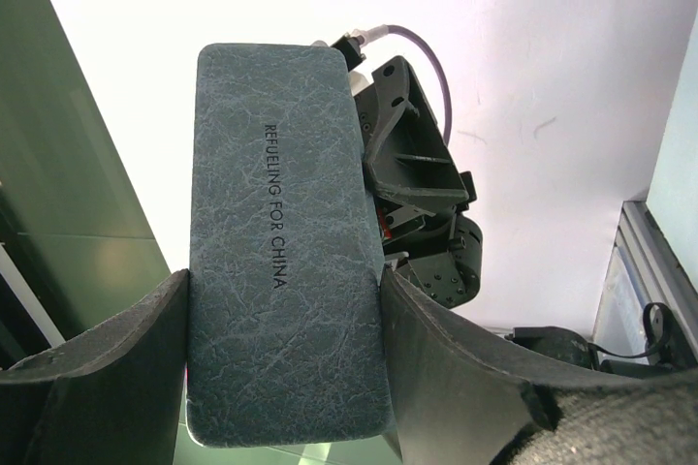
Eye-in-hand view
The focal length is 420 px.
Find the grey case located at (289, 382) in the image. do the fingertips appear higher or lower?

higher

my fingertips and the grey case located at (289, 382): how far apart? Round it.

4 cm

